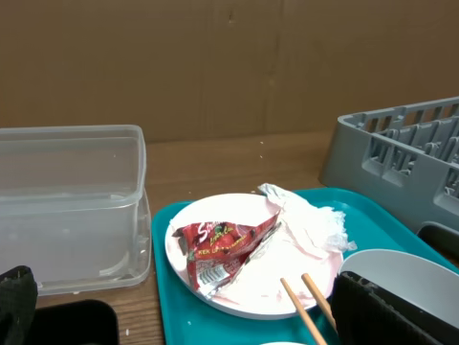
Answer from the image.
Q: lateral offset of the large round white plate near (240, 209) from the end effector's fingertips.
right: 70 mm

Tell me the gap between the fingertips and the small red shiny snack wrapper near (217, 243).
approximately 186 mm

How far is the large round white plate near (240, 209) beyond where the jaws currently end, along the gripper axis?
approximately 267 mm

